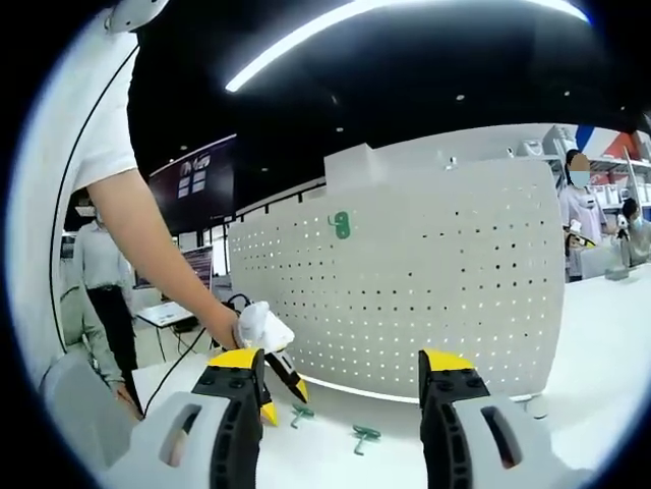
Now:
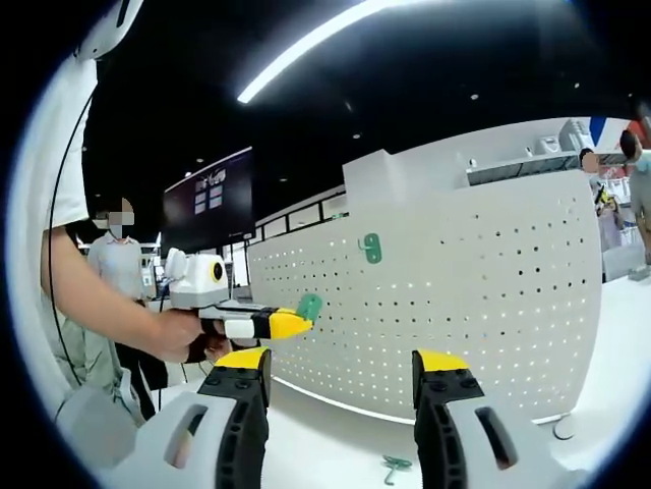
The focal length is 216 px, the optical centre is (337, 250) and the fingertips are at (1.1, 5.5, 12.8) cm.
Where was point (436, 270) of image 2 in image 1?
[414, 259]
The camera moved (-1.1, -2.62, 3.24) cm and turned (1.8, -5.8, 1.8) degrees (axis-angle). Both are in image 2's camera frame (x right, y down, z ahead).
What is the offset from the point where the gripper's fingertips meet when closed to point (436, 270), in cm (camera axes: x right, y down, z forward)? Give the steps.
Match in image 1: (414, 259)
Lens distortion: small
With the camera's turn undone = (414, 259) rotated by (-1.8, 5.8, -1.8) degrees = (440, 263)
Parallax in y = 263 - 270 = -7 px, too small to triangulate
Depth ≈ 26.3 cm
Right of the camera ≈ 13.2 cm
Down from the camera ≈ 2.6 cm
From the fingertips = (right, down, depth) - fingertips = (13.2, 2.6, 26.3) - (1.1, 5.5, 12.8) = (12.1, -2.9, 13.5) cm
Between the fingers? no
